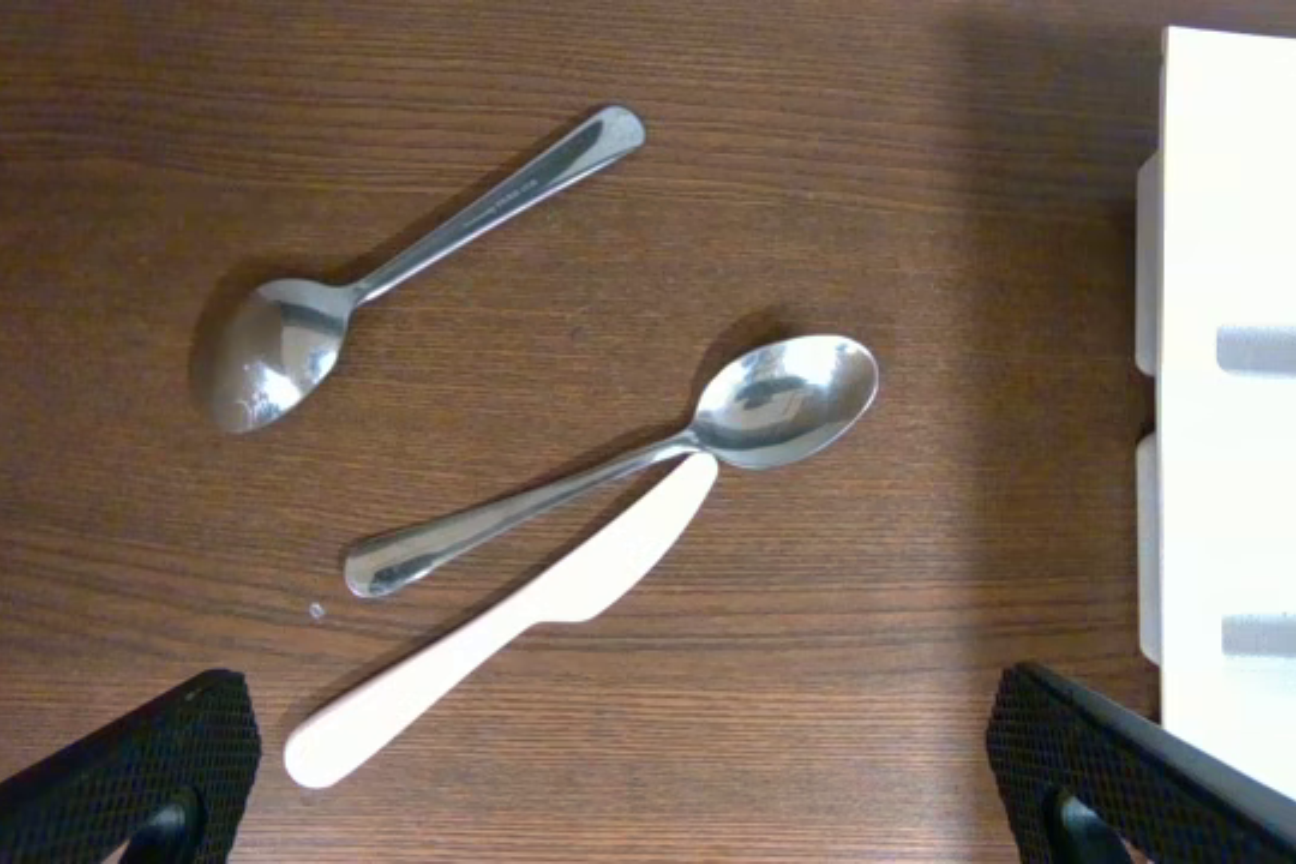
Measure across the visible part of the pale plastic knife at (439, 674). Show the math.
Real span ~ 17.2 cm
Edges: (291, 776), (709, 490)
Apparent span = sqrt((709 - 291)**2 + (776 - 490)**2) = 506 px
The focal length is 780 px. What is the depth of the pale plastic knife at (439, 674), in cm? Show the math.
Depth = focal length * real span / apparent span = 780 * 17.2 / 506 = 26.5 cm
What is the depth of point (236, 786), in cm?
9.2
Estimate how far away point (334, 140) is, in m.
0.29
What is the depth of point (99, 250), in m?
0.28
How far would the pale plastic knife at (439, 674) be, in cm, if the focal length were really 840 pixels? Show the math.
Depth = focal length * real span / apparent span = 840 * 17.2 / 506 = 28.6 cm
